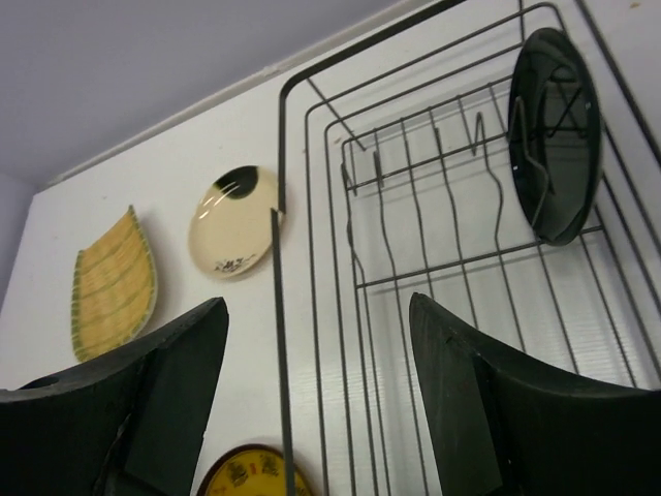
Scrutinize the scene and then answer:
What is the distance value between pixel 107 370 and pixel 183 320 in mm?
35

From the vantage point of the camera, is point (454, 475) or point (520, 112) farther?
point (520, 112)

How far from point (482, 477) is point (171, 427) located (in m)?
0.07

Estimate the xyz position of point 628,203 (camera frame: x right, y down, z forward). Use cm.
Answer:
(23.4, -3.8, 31.9)

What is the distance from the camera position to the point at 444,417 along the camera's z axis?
10.3 cm

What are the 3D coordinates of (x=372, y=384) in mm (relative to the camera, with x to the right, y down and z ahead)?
(36, 122, 370)

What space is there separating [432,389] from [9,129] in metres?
0.90

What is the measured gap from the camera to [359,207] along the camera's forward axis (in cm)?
44.3

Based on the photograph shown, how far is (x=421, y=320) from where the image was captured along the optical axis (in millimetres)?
129

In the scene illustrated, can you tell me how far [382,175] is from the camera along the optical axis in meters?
0.44

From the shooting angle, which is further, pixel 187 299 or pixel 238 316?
pixel 187 299

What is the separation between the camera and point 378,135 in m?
0.46

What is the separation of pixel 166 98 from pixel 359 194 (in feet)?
1.41

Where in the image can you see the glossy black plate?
(555, 133)

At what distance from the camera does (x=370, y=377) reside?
37.3 centimetres

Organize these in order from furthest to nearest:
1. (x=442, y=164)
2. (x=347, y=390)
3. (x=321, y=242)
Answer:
(x=321, y=242), (x=442, y=164), (x=347, y=390)

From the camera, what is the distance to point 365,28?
0.55 metres

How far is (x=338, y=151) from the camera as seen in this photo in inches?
19.12
